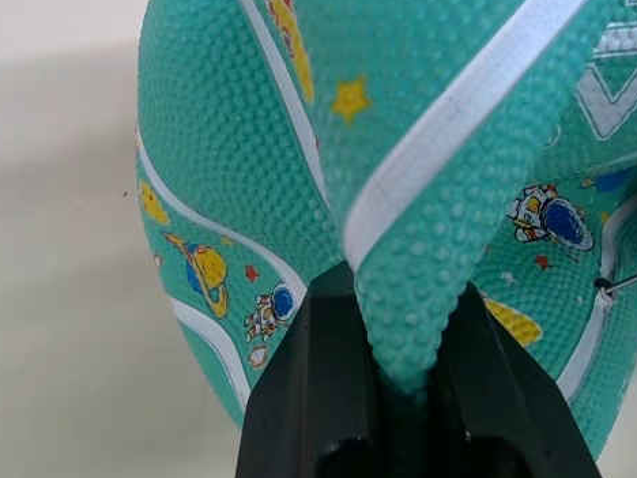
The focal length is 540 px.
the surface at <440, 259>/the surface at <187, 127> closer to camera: surface at <440, 259>
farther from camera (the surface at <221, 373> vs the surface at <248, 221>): surface at <221, 373>
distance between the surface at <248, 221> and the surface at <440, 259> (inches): 2.3
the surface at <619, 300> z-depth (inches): 5.1
